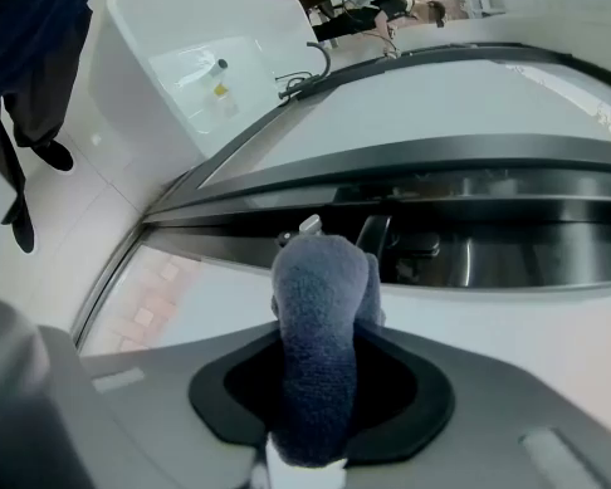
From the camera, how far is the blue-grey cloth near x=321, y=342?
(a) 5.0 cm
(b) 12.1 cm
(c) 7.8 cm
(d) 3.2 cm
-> c
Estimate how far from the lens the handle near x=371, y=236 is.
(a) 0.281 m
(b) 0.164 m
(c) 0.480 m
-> b
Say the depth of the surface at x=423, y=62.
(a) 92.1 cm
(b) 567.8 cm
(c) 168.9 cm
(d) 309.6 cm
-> a
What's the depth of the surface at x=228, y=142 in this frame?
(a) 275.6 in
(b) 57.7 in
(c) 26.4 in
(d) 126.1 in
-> c
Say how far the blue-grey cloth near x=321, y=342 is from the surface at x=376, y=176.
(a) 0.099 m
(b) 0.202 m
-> b
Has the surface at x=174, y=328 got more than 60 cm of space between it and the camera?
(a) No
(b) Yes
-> a
